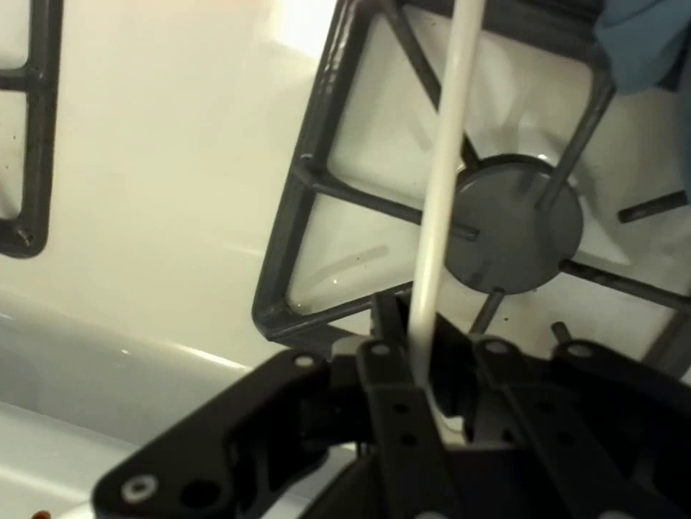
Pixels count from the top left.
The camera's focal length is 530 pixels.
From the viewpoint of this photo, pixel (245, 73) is 284 mm away.
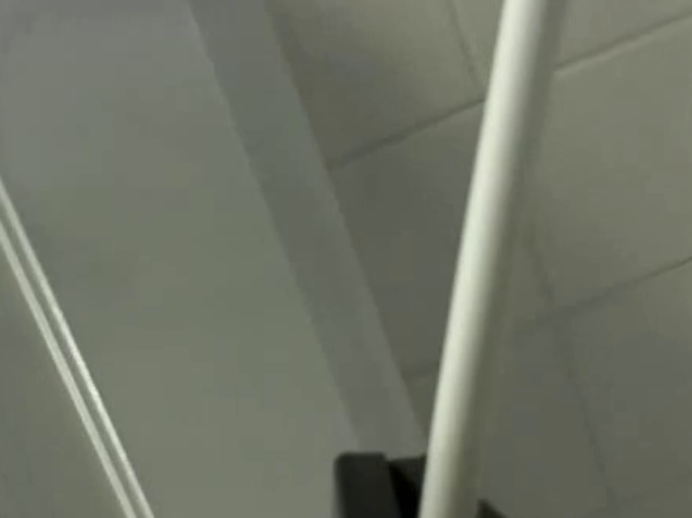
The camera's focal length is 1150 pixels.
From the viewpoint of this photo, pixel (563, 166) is 558 mm away.
